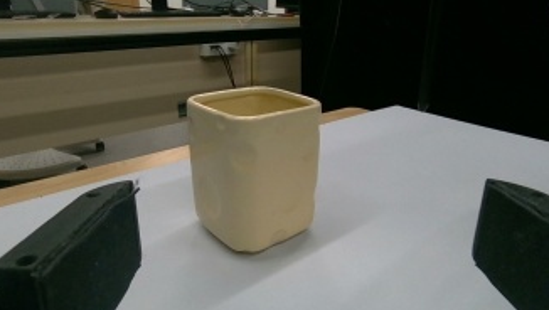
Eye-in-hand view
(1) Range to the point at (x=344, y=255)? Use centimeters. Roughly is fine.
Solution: About 28 cm
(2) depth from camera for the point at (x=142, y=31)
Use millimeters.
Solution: About 1283 mm
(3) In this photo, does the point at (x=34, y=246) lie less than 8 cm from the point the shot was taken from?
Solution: Yes
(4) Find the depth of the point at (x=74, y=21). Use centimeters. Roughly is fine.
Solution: About 123 cm
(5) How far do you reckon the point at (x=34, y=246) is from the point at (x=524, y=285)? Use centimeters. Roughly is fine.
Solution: About 10 cm
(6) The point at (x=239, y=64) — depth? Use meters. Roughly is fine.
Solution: About 1.64 m
